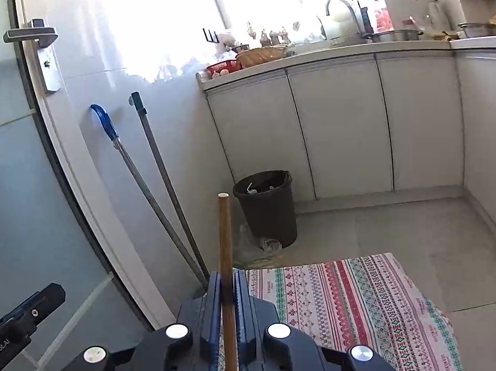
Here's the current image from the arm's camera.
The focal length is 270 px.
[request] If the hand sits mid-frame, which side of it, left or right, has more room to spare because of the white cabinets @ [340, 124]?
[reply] Left.
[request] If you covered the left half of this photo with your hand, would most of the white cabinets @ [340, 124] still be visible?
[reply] Yes.
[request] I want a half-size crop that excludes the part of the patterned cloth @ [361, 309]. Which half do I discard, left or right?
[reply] Right.
